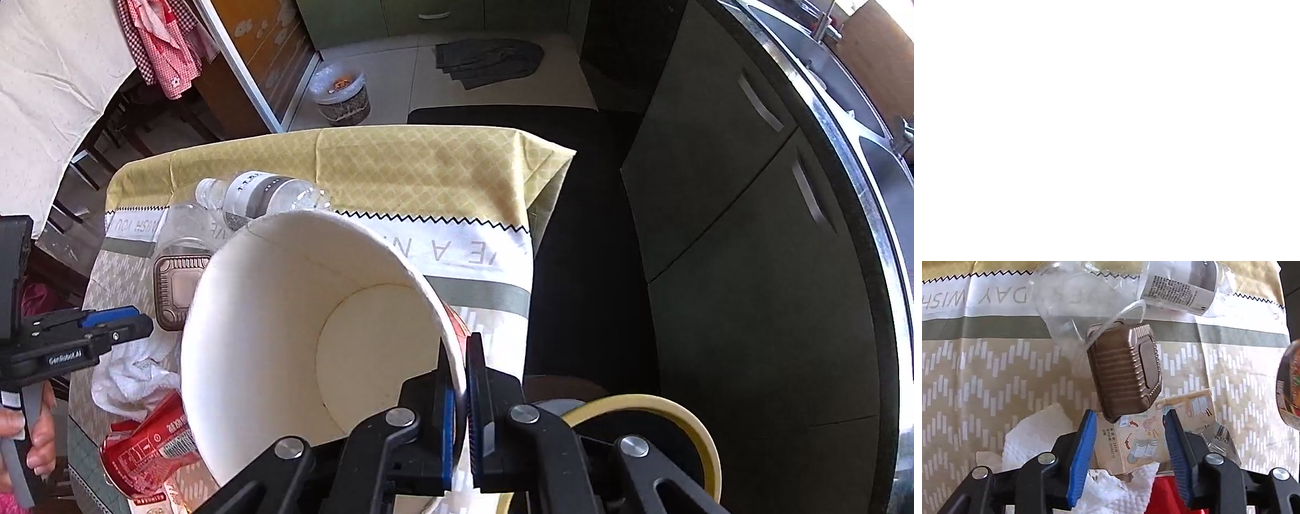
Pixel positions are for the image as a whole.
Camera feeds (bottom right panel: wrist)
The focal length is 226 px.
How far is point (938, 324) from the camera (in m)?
0.165
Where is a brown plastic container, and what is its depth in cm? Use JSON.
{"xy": [1128, 370], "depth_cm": 13.9}
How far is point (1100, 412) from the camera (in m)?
0.184
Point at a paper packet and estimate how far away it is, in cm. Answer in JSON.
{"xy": [1133, 440], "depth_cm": 18.0}
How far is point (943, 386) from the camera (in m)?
0.156
